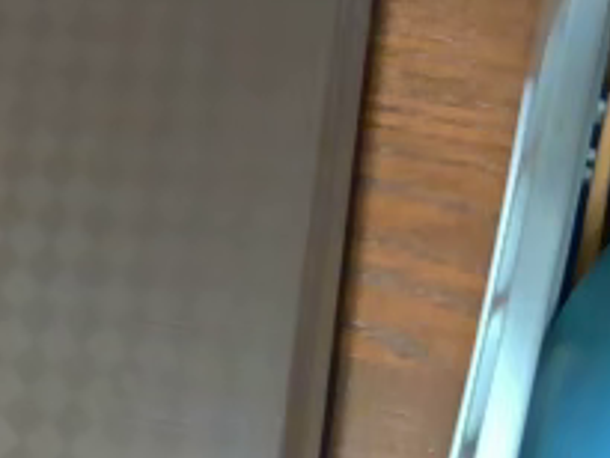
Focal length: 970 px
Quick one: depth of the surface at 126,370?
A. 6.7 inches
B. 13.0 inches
B

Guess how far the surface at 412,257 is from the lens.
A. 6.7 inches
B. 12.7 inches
B

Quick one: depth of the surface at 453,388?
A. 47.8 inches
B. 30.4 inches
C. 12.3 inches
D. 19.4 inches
C

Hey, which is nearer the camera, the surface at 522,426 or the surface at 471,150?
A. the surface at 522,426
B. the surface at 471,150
A

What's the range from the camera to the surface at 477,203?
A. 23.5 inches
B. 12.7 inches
B

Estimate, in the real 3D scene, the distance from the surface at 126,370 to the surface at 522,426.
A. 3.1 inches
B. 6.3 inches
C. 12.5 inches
B

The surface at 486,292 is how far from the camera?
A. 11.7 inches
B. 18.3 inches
A

